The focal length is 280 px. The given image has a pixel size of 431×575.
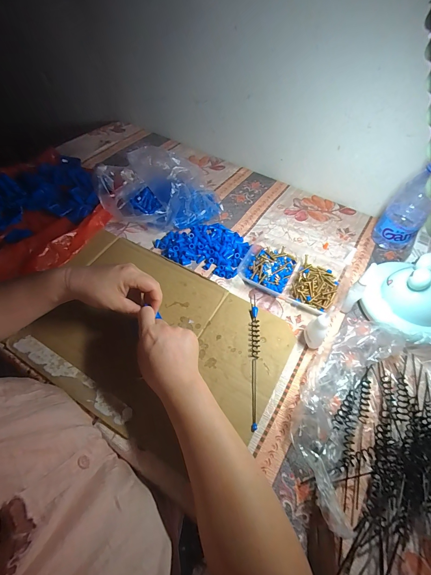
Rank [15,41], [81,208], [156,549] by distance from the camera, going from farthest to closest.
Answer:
[15,41] > [81,208] > [156,549]

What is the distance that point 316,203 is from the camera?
2.007 ft

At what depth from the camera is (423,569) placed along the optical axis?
278mm

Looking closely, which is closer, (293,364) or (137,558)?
(137,558)

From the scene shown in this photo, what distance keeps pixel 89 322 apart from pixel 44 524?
0.858 ft

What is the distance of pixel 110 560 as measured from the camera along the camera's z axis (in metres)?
0.21

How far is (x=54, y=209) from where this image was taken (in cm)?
56.5

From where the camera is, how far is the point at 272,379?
38.0 centimetres

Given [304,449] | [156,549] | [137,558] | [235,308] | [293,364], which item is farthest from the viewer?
[235,308]

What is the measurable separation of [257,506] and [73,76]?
3.394 feet

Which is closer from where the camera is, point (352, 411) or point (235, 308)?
point (352, 411)

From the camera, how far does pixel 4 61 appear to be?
32.45 inches

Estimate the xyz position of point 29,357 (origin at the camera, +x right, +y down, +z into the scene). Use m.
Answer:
(-0.266, 0.100, 0.398)

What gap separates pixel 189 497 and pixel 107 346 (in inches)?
8.71

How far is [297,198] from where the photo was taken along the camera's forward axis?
62.3 cm

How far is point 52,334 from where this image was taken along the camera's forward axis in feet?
1.38

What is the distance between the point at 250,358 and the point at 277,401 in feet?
0.21

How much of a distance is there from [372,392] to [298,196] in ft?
1.40

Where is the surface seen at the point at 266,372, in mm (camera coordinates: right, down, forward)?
(70, 117, 385)

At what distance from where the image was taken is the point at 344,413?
35.1cm

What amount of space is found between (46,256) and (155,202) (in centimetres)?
23.0

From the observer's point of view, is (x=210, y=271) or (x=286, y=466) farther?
(x=210, y=271)

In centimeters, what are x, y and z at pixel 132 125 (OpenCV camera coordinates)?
(-23.8, -46.5, 80.3)
